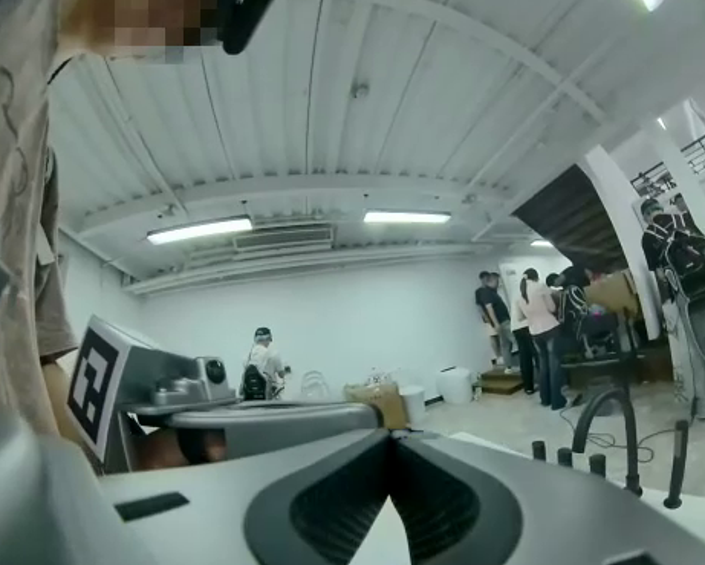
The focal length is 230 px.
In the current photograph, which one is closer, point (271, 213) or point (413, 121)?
point (413, 121)

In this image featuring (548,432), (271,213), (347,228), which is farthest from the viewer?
(347,228)

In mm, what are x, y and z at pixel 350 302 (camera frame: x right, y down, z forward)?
(-27, 310, 3633)

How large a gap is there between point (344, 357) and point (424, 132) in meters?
3.005

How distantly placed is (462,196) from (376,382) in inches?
100.89

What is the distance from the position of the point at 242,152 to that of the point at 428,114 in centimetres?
166.3

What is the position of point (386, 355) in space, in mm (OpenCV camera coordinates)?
(508, 1135, 3414)

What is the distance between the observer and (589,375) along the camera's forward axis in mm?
1678

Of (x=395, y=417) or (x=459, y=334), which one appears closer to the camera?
(x=395, y=417)

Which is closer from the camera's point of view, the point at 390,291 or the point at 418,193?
the point at 418,193

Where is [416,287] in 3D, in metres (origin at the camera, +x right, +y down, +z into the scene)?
(1.109, 0.067, 3.893)

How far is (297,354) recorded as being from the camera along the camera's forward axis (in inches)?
128.43

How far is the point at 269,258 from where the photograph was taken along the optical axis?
319.3 centimetres

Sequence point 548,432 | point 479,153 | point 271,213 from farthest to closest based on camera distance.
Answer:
1. point 271,213
2. point 479,153
3. point 548,432

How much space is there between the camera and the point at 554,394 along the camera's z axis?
5.315 ft

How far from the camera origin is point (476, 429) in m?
1.881

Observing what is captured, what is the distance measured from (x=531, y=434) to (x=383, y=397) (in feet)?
5.220

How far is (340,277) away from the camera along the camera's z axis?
12.285 feet

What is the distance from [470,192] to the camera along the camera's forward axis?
8.804 feet

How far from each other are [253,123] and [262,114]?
0.113 m

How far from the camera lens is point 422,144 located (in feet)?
6.979

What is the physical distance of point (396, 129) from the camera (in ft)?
6.364

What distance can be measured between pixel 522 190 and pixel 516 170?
29.0 cm
